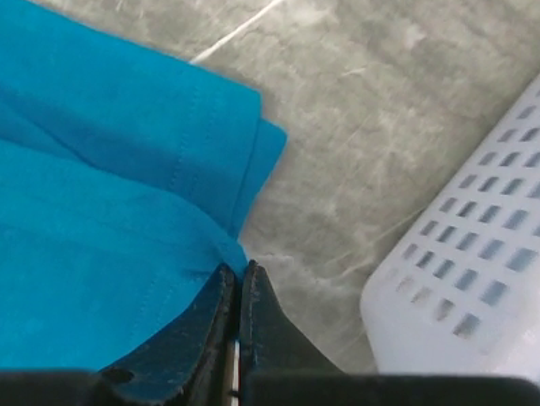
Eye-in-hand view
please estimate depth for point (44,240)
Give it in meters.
0.167 m or so.
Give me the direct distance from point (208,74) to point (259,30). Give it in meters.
My estimate is 0.023 m.
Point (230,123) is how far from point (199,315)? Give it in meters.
Around 0.084 m, point to point.
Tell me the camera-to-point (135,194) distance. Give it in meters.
Its depth is about 0.168 m.
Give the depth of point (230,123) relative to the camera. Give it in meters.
It's roughly 0.173 m from the lens.
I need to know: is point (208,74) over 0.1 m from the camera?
Yes.
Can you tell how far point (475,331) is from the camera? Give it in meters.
Looks like 0.125 m.
